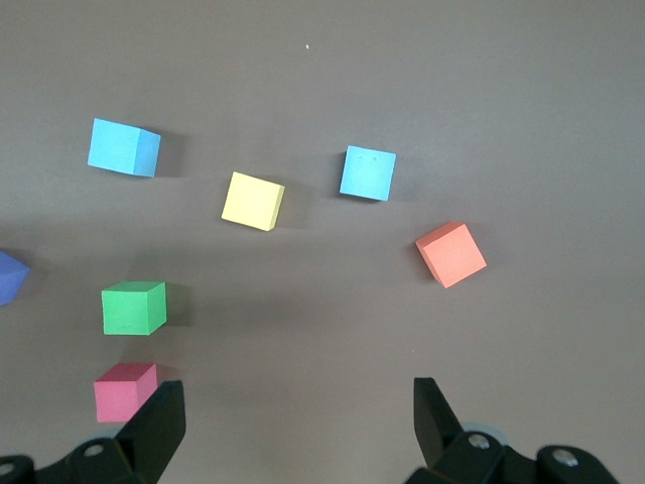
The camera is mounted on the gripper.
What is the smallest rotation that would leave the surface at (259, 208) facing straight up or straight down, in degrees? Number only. 1
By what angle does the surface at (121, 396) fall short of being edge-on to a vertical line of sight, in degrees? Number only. 89
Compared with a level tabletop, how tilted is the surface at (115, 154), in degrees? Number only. 1
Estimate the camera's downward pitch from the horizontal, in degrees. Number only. 83
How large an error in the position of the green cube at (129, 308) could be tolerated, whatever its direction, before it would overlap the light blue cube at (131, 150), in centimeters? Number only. 14.5
